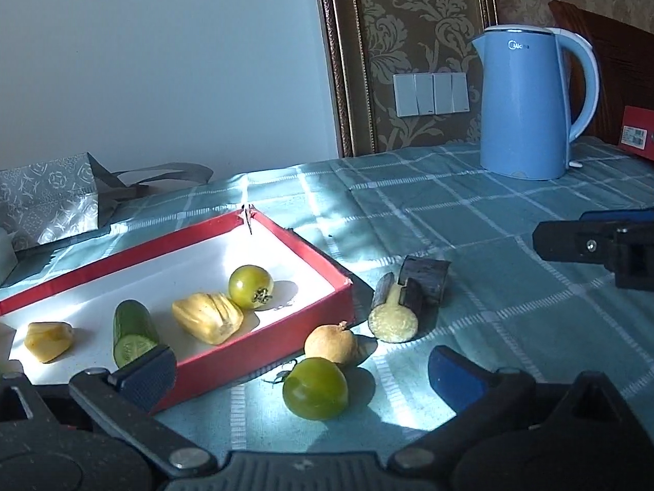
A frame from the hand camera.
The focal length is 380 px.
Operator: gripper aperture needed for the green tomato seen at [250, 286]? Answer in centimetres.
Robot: About 3.4 cm
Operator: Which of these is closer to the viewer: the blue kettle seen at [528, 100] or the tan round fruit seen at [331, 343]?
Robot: The tan round fruit
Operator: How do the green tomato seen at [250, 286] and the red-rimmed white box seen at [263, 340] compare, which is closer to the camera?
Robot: The red-rimmed white box
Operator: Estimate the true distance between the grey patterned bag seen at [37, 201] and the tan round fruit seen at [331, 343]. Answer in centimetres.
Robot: About 51.6 cm
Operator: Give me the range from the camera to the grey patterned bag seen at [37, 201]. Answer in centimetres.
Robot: About 48.4 cm
